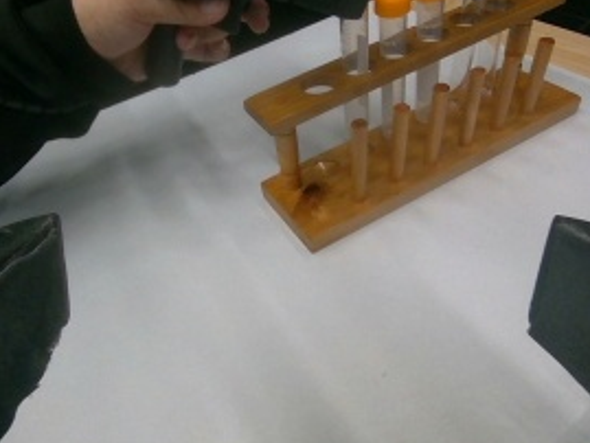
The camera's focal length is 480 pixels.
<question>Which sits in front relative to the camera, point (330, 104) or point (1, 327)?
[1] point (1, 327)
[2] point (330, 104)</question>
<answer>1</answer>
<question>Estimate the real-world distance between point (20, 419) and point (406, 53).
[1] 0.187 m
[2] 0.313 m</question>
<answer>2</answer>
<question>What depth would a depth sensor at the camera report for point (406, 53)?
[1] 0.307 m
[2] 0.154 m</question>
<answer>1</answer>
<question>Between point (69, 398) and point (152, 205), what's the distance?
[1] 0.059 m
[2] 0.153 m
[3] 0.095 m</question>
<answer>2</answer>
